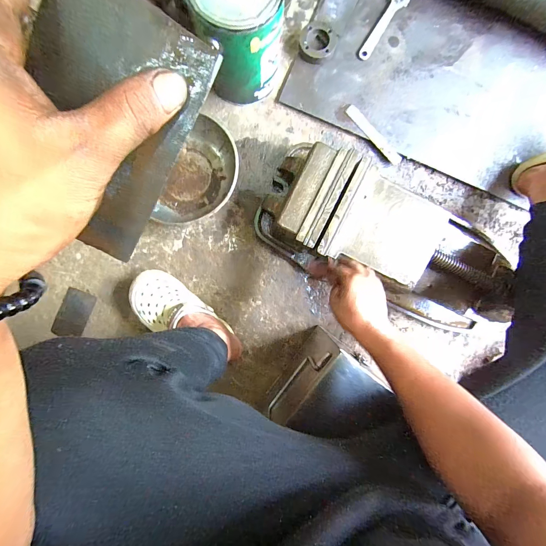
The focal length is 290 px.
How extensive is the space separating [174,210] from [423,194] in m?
0.59

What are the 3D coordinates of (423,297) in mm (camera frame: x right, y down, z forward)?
(335, 54, 639)

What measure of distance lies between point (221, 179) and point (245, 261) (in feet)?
0.64

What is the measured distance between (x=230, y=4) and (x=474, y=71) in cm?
62.4

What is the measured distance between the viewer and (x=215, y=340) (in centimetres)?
47.9

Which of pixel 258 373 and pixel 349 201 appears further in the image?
pixel 258 373

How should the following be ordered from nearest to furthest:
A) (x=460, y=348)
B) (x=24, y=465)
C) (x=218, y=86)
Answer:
(x=24, y=465)
(x=218, y=86)
(x=460, y=348)

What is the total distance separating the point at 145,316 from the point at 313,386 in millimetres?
386

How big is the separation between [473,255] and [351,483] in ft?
1.76

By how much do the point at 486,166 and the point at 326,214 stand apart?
1.515 ft

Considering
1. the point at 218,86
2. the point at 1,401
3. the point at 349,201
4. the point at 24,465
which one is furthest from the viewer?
the point at 218,86

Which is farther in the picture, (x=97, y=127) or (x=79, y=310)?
(x=79, y=310)

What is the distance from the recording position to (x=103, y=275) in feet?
2.22

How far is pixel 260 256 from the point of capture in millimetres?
675

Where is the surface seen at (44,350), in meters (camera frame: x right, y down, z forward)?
(-0.184, 0.062, 0.230)

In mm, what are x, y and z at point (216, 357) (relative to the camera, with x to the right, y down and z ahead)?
(-92, 138, 466)

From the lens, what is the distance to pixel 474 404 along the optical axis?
283 millimetres

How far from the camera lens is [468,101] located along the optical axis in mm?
696

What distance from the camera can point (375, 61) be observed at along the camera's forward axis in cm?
68.0

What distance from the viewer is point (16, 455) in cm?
15.0

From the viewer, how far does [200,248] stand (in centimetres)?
67.2

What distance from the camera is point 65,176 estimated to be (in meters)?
0.10
